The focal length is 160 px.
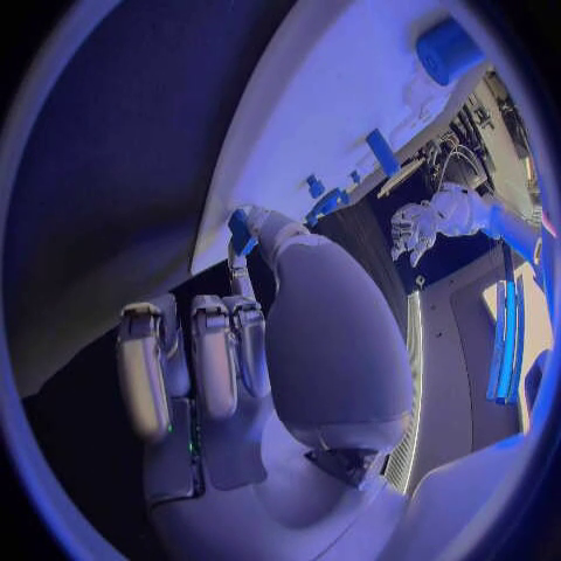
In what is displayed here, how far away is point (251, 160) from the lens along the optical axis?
71 millimetres

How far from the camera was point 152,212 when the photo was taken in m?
0.077

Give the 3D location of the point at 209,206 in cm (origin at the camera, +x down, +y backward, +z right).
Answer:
(-4.3, -10.2, -4.7)

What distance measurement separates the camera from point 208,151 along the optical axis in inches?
2.83

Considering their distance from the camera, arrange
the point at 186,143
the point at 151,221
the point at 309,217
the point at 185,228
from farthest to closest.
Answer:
1. the point at 309,217
2. the point at 185,228
3. the point at 151,221
4. the point at 186,143

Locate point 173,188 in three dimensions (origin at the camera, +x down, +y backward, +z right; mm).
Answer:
(-44, -76, -60)

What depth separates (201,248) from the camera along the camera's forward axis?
0.142 metres

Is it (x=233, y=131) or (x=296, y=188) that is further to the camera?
(x=296, y=188)

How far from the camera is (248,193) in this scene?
0.311 feet

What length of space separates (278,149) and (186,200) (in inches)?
2.56

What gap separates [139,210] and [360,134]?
169 mm

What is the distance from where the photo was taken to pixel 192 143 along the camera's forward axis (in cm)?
6.1

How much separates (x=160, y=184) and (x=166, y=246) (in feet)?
0.182

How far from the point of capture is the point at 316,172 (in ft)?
0.410

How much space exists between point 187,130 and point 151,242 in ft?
0.243

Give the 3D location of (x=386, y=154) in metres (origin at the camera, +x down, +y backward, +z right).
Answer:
(-0.091, -0.104, 0.099)

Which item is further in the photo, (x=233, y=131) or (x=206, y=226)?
(x=206, y=226)

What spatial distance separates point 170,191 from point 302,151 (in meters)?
0.083

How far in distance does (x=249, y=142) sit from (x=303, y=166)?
5.4 cm

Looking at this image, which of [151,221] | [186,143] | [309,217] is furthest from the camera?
[309,217]

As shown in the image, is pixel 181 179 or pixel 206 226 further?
pixel 206 226

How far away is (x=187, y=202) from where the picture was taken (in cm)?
9.3

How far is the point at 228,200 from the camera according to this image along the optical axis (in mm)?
88
